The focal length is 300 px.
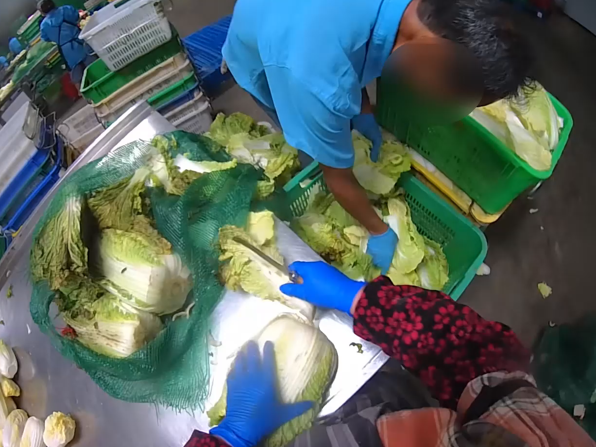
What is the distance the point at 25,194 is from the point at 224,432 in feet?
5.55

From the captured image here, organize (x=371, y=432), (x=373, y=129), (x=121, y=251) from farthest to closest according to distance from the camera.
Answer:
(x=373, y=129), (x=121, y=251), (x=371, y=432)

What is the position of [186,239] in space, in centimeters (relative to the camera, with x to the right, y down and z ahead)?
(-22.0, 2.9, 56.2)

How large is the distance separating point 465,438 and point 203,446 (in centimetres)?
29.4

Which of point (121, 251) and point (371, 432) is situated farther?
point (121, 251)

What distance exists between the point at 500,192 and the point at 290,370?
754 millimetres

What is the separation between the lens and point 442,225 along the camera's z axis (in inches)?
36.44

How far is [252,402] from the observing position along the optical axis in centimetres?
34.8

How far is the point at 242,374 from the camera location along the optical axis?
1.289ft

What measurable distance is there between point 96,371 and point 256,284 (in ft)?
1.13

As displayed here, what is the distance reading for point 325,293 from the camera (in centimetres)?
42.5

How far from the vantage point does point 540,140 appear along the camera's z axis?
579mm

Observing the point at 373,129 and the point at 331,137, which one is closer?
the point at 331,137

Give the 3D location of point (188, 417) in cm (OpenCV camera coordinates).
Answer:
(-22.3, 38.6, 47.9)

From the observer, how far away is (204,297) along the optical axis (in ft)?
1.82

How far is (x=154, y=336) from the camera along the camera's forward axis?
512 millimetres

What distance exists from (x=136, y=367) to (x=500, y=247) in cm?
162.6

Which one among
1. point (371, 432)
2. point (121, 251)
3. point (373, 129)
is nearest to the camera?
point (371, 432)

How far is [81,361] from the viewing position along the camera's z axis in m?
0.39

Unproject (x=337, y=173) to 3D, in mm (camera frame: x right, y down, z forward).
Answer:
(92, -118, 694)

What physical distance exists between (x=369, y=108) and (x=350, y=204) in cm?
32.4

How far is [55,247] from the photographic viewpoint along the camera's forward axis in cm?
42.8
